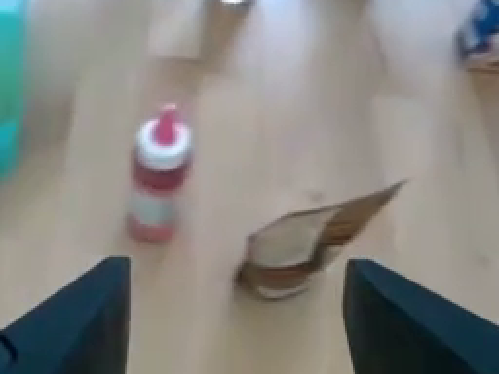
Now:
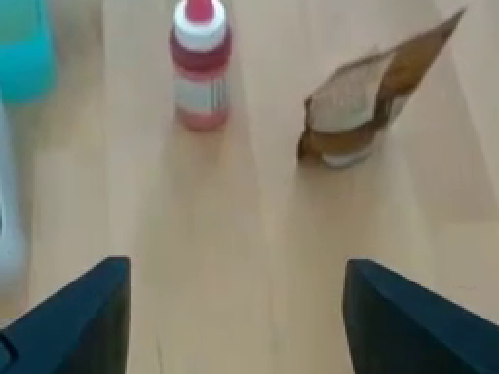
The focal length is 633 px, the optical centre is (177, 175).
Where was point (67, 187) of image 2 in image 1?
[5, 273]
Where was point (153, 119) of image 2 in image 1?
[102, 220]
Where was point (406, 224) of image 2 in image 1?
[325, 366]
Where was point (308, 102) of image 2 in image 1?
[252, 237]
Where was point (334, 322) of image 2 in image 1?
out of view
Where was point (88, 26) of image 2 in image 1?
[58, 118]
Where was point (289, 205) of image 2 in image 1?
[218, 328]
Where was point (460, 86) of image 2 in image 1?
[393, 241]
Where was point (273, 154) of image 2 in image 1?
[211, 276]
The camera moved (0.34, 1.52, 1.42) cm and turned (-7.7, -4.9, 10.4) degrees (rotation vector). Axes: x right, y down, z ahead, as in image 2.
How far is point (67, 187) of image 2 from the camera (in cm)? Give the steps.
In image 1: (5, 273)
Lens distortion: small
Without the rotation = (5, 273) rotated by (7.7, 4.9, -10.4) degrees = (76, 210)
Parallax in y = 210 - 187 = 23 px
Pixels from centre = 210 - 175 = 35 px
Depth = (focal length × move down - pixels from centre × move ahead) / parallax = (633 × 1.52 - 35 × 1.42) / 23 = (962.16 - 49.7) / 23 = 912.46 / 23 = 39.7 cm
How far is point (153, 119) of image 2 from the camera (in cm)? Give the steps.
In image 1: (102, 220)
Lens distortion: small
Without the rotation = (102, 220) rotated by (7.7, 4.9, -10.4) degrees = (158, 143)
Parallax in y = 143 - 119 = 24 px
Pixels from centre = 143 - 175 = -32 px
Depth = (focal length × move down - pixels from centre × move ahead) / parallax = (633 × 1.52 - (-32) × 1.42) / 24 = (962.16 - (-45.44)) / 24 = 1007.6 / 24 = 42.0 cm
